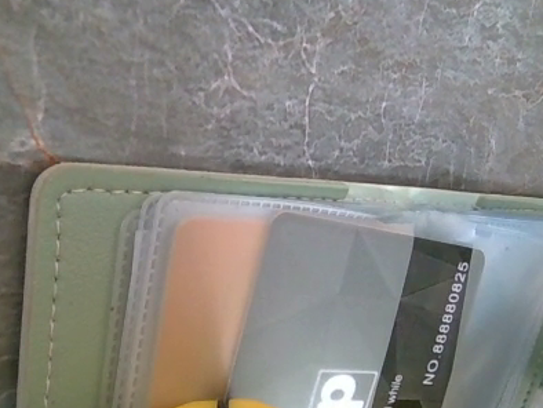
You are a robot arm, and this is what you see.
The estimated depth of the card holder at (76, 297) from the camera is 77 mm.
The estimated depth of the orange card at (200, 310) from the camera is 89 mm.
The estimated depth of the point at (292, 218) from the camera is 97 mm.
